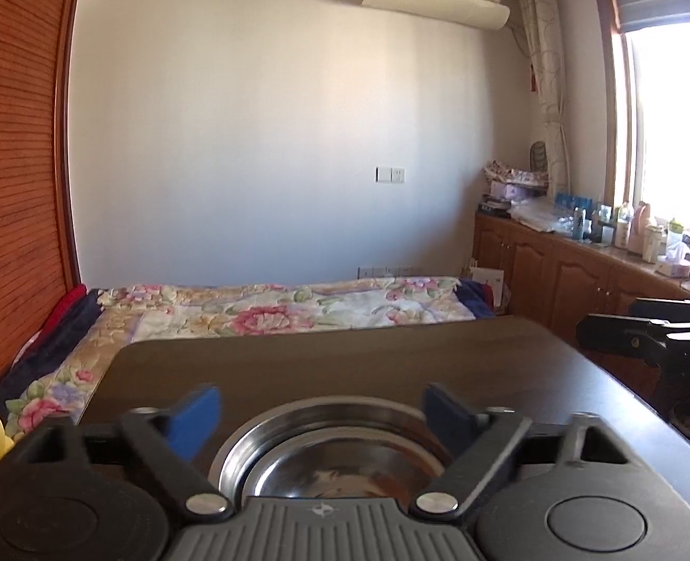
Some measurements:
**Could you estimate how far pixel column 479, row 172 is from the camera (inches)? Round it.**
91 in

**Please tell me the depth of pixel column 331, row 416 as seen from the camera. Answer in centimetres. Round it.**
28 cm

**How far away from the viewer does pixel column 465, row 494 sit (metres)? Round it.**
0.06 m

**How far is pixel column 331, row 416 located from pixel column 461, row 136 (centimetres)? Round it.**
231 cm

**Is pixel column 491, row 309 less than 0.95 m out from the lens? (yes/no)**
No

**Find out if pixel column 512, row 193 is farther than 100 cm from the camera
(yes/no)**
Yes

